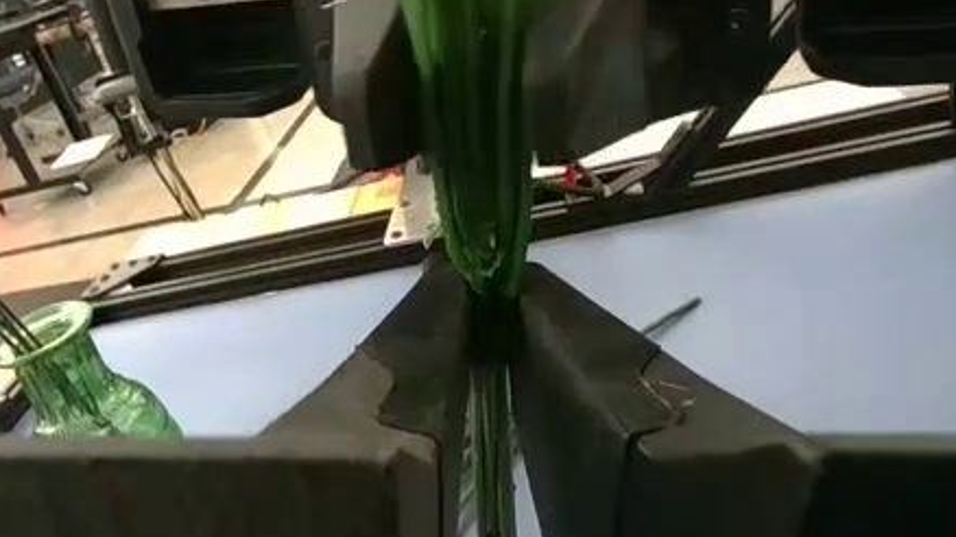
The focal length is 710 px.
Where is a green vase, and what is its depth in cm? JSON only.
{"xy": [94, 402], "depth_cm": 35.4}
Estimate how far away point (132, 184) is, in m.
3.84
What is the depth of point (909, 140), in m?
0.50
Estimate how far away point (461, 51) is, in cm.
8.3
